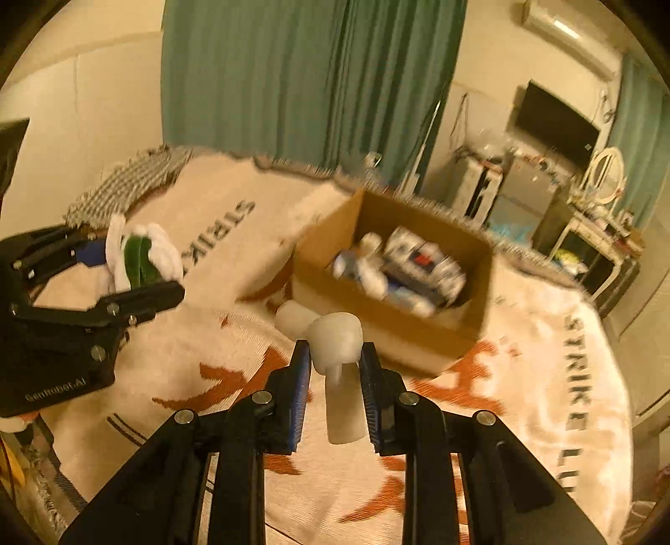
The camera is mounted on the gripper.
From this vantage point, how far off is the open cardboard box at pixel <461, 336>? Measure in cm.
21.9
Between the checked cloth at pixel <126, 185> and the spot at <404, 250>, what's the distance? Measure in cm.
73.5
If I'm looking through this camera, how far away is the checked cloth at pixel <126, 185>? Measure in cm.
51.2
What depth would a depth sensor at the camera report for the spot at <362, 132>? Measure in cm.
189.9
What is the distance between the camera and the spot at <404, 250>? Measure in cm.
32.5
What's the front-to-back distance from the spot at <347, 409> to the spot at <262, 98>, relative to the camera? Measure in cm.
99.7
